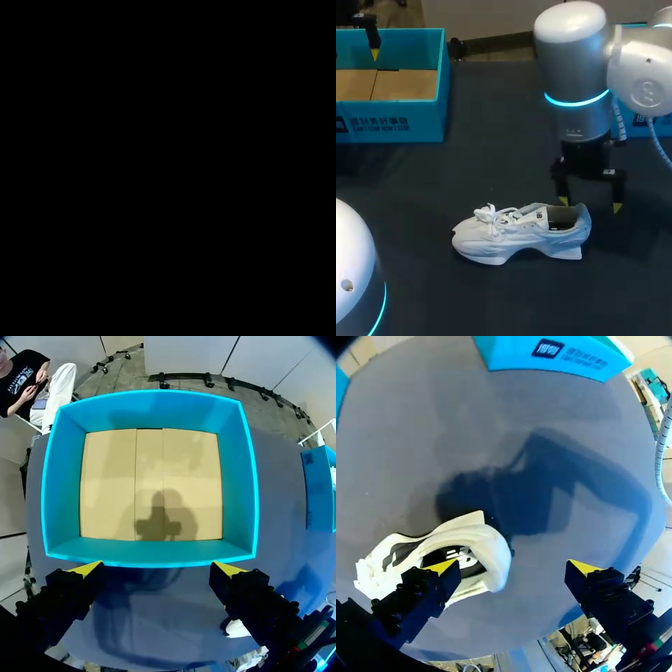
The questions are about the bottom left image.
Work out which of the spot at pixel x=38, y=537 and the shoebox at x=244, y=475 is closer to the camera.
The shoebox at x=244, y=475
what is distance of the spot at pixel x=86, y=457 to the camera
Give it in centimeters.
32.8 cm
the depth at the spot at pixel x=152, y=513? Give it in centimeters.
33.8 cm
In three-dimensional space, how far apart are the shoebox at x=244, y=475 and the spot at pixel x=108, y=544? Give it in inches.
12.0 in
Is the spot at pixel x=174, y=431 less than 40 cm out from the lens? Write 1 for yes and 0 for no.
1
